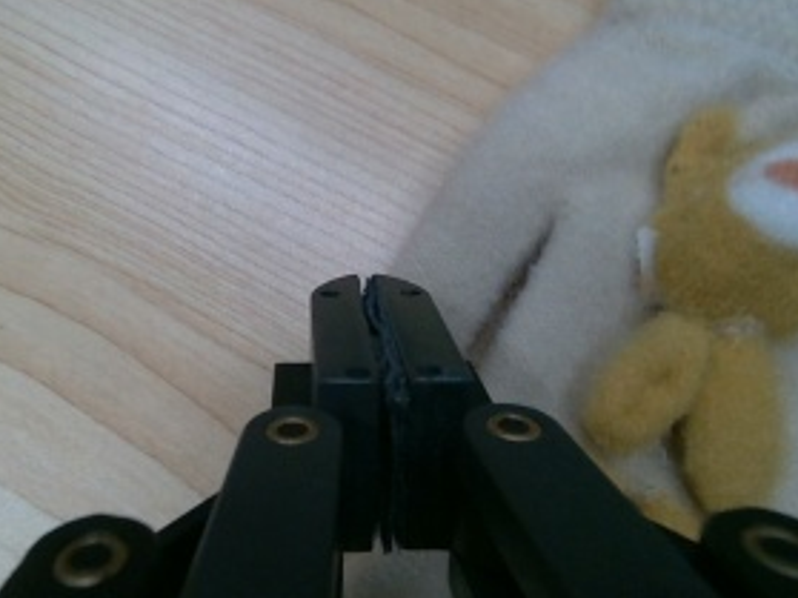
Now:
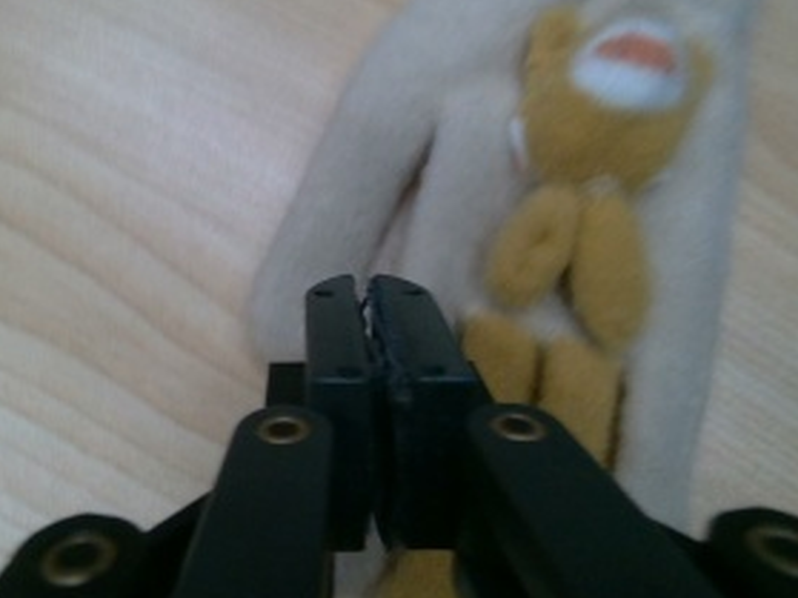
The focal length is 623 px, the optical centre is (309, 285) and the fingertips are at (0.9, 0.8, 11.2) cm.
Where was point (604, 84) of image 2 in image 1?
[771, 213]
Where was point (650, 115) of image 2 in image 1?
out of view
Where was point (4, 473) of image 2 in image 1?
out of view
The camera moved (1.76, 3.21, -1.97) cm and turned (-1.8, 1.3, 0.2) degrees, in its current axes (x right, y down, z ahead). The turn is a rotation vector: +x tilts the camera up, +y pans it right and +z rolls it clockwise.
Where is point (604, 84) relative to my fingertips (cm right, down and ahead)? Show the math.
Same point in image 1: (771, 213)
Lens distortion: small
Corrected for the turn = (771, 213) rotated by (1.8, -1.3, -0.2) degrees = (751, 193)
Parallax in x = 751 - 604 = 147 px
Pixels from centre = 751 - 309 = 442 px
Depth = (focal length * move right - pixels from centre * move ahead) / parallax = (623 * 1.76 - 442 * (-1.97)) / 147 = (1096.48 - (-870.74)) / 147 = 1967.22 / 147 = 13.4 cm
Right of the camera = (x - centre x) * depth / focal length = (604 - 309) * 13.4 / 623 = 6.3 cm
Down from the camera = (y - centre y) * depth / focal length = (84 - 285) * 13.4 / 623 = -4.3 cm
Offset = (right, down, depth) - fingertips = (6.3, -4.3, 13.4) - (0.9, 0.8, 11.2) = (5.4, -5.1, 2.2) cm
Would closing now pinch that exact spot? no
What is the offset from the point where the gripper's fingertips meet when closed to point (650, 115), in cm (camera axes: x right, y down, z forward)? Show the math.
Same point in image 1: out of view, so can't triangulate
Estimated depth ≈ 13.6 cm
Right of the camera = (x - centre x) * depth / focal length = (650 - 309) * 13.6 / 623 = 7.4 cm
Down from the camera = (y - centre y) * depth / focal length = (115 - 285) * 13.6 / 623 = -3.7 cm
Offset = (right, down, depth) - fingertips = (7.4, -3.7, 13.6) - (0.9, 0.8, 11.2) = (6.5, -4.5, 2.4) cm
Would closing now pinch that exact spot? no
